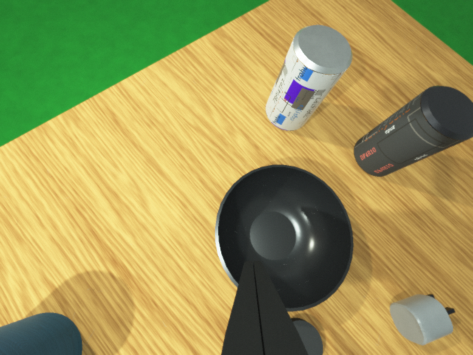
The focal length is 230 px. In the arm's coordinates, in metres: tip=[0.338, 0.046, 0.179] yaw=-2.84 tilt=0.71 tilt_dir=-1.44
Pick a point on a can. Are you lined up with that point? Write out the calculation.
Can: pixel (307, 75)
Spot straight below the gripper: (233, 260)
Offset right in the image ≈ 0.071 m
Offset up in the image ≈ 0.181 m
Image right, in the arm's axes = (cos(yaw), sin(yaw)) = (cos(-2.84), sin(-2.84)) = (-0.955, -0.297)
Image up, in the arm's axes = (-sin(yaw), cos(yaw)) = (0.297, -0.955)
Move = offset right · image right + offset up · image up = 0.071 · (-0.955, -0.297) + 0.181 · (0.297, -0.955) = (-0.014, -0.194) m
New position = tip + move = (0.338, 0.046) + (-0.014, -0.194) = (0.324, -0.148) m
Distance to move = √((-0.014)² + (-0.194)²) = 0.195 m
Lined up (within 0.02 m)? 0.195 ≥ 0.02, so no
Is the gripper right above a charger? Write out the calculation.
Charger: pixel (421, 319)
Spot straight below the gripper: (233, 260)
Offset right in the image ≈ 0.197 m
Offset up in the image ≈ -0.063 m
Image right, in the arm's axes = (cos(yaw), sin(yaw)) = (cos(-2.84), sin(-2.84)) = (-0.955, -0.297)
Image up, in the arm's axes = (-sin(yaw), cos(yaw)) = (0.297, -0.955)
Move = offset right · image right + offset up · image up = 0.197 · (-0.955, -0.297) + (-0.063) · (0.297, -0.955) = (-0.207, 0.002) m
New position = tip + move = (0.338, 0.046) + (-0.207, 0.002) = (0.131, 0.048) m
Distance to move = √((-0.207)² + 0.002²) = 0.207 m
Lined up (within 0.02 m)? 0.207 ≥ 0.02, so no
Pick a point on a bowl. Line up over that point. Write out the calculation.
Bowl: pixel (286, 233)
Spot straight below the gripper: (233, 260)
Offset right in the image ≈ 0.070 m
Offset up in the image ≈ 0.030 m
Image right, in the arm's axes = (cos(yaw), sin(yaw)) = (cos(-2.84), sin(-2.84)) = (-0.955, -0.297)
Image up, in the arm's axes = (-sin(yaw), cos(yaw)) = (0.297, -0.955)
Move = offset right · image right + offset up · image up = 0.070 · (-0.955, -0.297) + 0.030 · (0.297, -0.955) = (-0.058, -0.049) m
New position = tip + move = (0.338, 0.046) + (-0.058, -0.049) = (0.280, -0.003) m
Distance to move = √((-0.058)² + (-0.049)²) = 0.076 m
Lined up before moving (within 0.02 m)? 0.076 ≥ 0.02, so no
